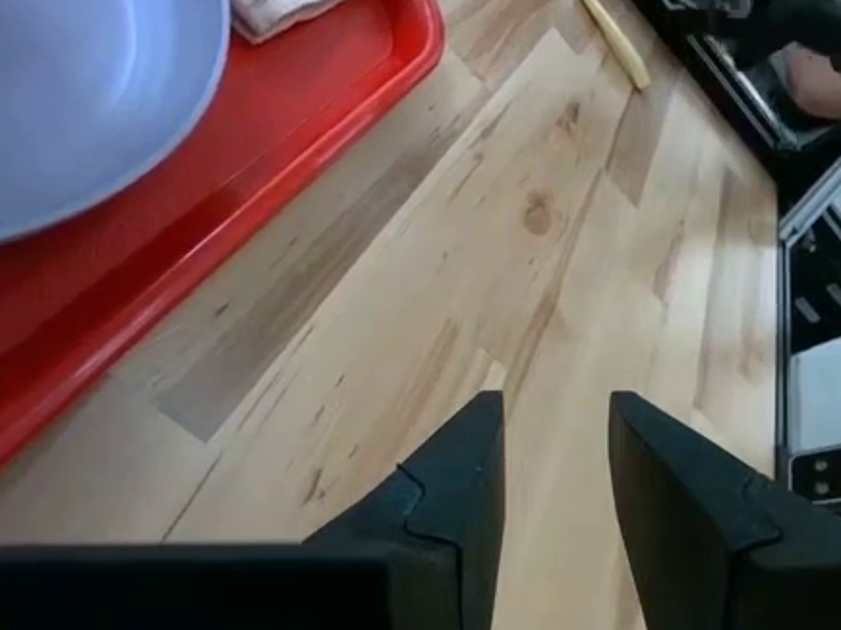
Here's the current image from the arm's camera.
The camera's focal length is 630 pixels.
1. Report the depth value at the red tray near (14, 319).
Roughly 6.9 inches
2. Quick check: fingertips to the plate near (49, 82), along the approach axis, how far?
Roughly 4.7 inches
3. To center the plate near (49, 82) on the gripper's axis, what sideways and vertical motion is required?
6.3 inches left; 2.3 inches up
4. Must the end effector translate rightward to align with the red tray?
No
